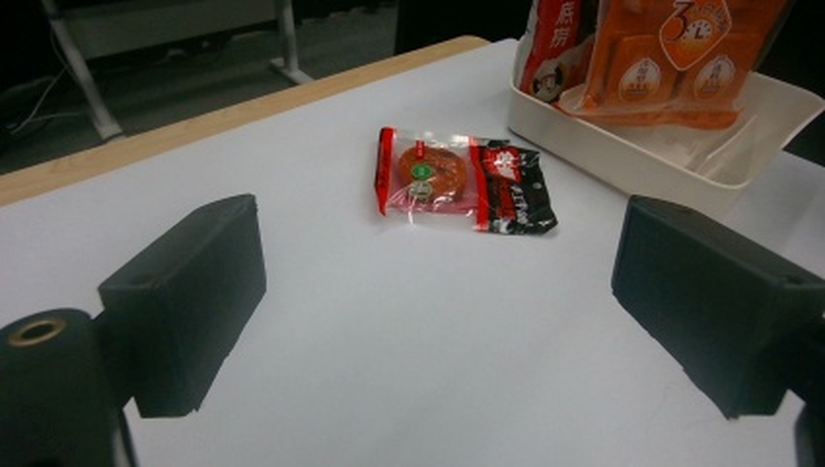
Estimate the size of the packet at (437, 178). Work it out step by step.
Physical size ~ 14.9 cm
Edges: (376, 171), (544, 192)
Size in the image = sqrt((544 - 376)**2 + (192 - 171)**2) = 169 px
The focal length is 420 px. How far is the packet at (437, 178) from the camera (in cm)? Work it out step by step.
Distance from the camera = focal length * physical size / size in the image = 420 * 14.9 / 169 = 37.0 cm
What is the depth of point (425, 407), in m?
0.238
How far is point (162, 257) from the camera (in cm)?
6.8
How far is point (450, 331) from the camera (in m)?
0.274
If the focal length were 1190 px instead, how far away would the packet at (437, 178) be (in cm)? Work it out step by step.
Distance from the camera = focal length * physical size / size in the image = 1190 * 14.9 / 169 = 104.9 cm
